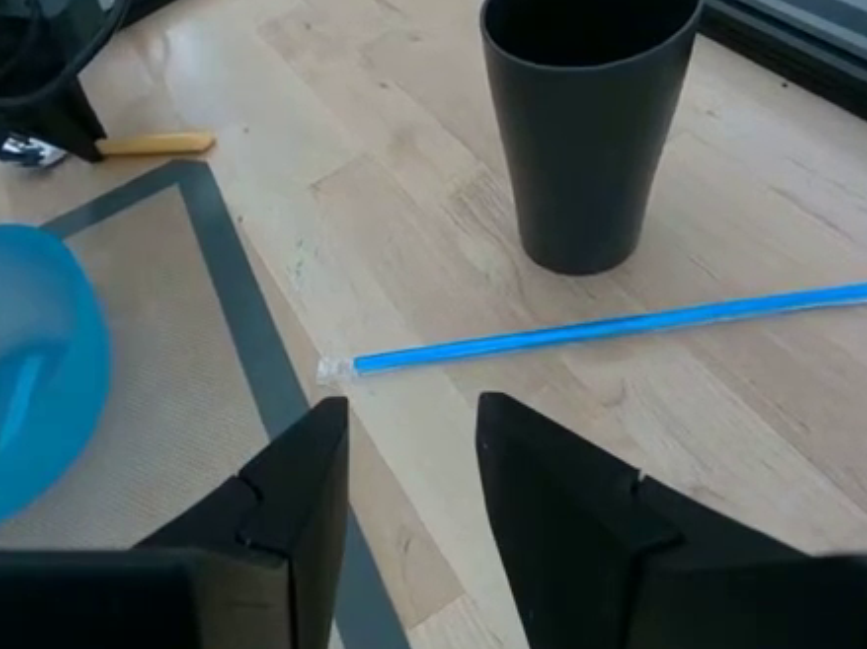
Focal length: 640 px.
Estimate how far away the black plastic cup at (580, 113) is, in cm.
23.4
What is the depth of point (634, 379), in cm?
28.1
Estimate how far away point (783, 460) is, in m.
0.25
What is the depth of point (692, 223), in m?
0.32
